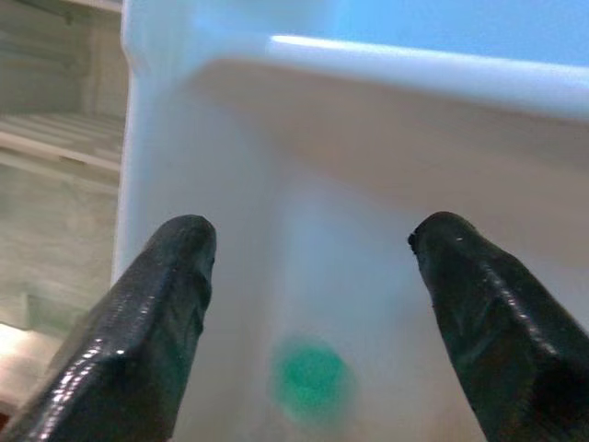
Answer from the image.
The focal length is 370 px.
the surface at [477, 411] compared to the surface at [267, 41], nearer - the surface at [477, 411]
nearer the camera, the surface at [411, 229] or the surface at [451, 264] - the surface at [451, 264]
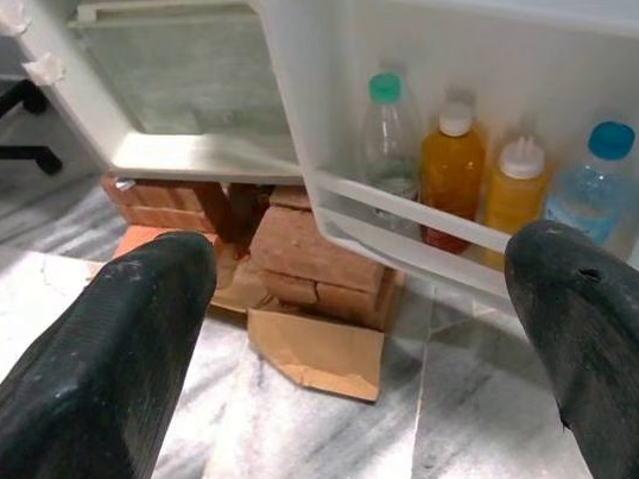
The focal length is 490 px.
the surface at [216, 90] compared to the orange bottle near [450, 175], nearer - the orange bottle near [450, 175]
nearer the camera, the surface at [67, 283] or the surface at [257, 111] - the surface at [257, 111]
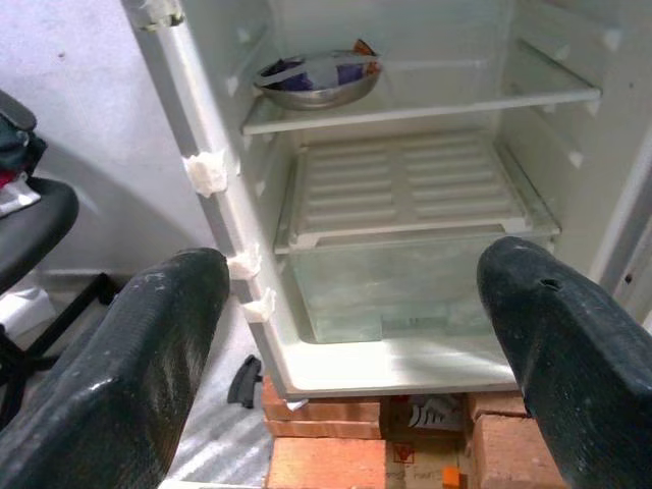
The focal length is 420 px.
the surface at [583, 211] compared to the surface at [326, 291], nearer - the surface at [583, 211]
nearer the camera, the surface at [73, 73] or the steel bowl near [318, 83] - the steel bowl near [318, 83]
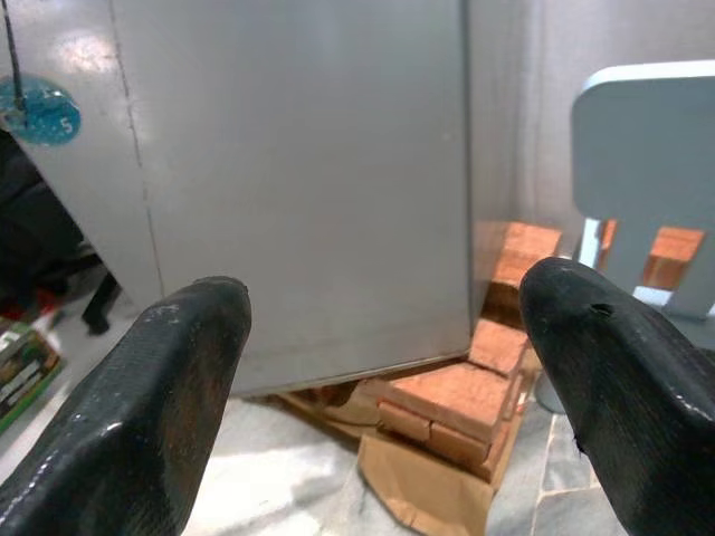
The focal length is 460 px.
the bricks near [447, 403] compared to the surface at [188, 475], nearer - the surface at [188, 475]
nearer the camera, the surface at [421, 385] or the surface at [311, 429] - the surface at [421, 385]
